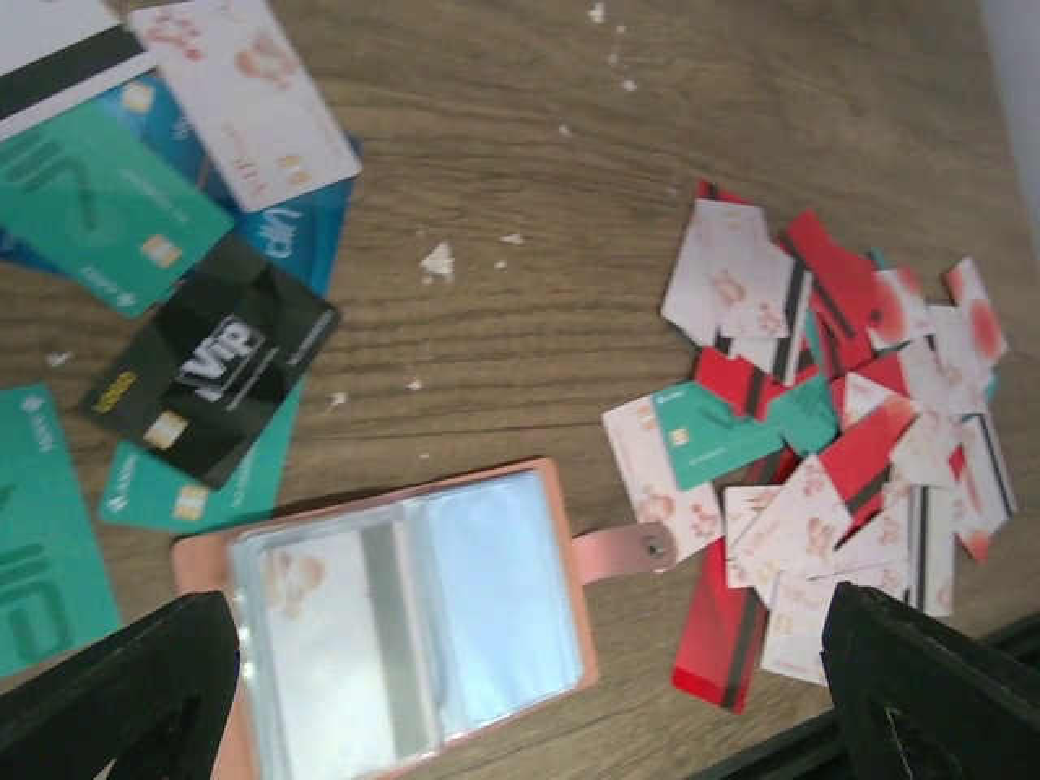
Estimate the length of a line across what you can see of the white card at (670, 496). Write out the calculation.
Real span: about 8.8 cm
Endpoints: (616, 408), (702, 547)
Span in the image = sqrt((702 - 616)^2 + (547 - 408)^2) = 163 px
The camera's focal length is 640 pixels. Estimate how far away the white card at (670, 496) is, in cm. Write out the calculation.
Depth = focal length * real span / span in the image = 640 * 8.8 / 163 = 34.6 cm
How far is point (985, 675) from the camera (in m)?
0.06
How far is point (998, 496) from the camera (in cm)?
49.2
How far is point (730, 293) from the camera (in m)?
0.37
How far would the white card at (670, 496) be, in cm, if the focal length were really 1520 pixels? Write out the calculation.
Depth = focal length * real span / span in the image = 1520 * 8.8 / 163 = 82.1 cm
